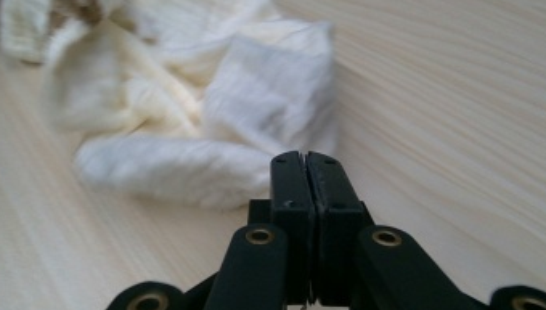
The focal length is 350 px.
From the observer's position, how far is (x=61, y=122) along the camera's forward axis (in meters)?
0.169

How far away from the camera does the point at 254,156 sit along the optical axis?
126 mm

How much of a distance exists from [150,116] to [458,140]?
0.158 meters

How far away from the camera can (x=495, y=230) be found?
0.154 metres

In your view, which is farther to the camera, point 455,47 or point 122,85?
point 455,47

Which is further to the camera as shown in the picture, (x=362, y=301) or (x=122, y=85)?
(x=122, y=85)

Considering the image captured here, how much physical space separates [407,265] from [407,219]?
106 mm

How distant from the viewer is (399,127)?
188 mm

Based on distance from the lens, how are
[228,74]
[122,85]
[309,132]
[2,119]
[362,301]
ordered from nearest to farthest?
[362,301], [309,132], [228,74], [122,85], [2,119]

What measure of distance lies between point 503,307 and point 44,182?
0.660 feet

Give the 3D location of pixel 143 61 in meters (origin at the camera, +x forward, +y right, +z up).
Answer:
(0.183, -0.068, 0.049)

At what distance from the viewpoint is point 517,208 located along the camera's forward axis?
160 mm

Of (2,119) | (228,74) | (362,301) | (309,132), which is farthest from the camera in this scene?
(2,119)

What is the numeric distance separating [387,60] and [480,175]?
0.089 m

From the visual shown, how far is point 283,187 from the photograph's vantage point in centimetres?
8.4

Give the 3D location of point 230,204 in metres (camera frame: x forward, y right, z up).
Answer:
(0.159, -0.019, -0.023)

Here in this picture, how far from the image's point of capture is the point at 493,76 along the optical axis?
0.674ft

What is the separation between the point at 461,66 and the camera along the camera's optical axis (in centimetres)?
21.1

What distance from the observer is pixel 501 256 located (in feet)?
0.485

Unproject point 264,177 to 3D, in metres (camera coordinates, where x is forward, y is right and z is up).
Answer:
(0.125, -0.003, -0.008)

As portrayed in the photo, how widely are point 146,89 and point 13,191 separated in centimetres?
8.9

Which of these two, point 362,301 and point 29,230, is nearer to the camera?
point 362,301

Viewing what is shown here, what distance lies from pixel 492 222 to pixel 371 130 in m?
0.070
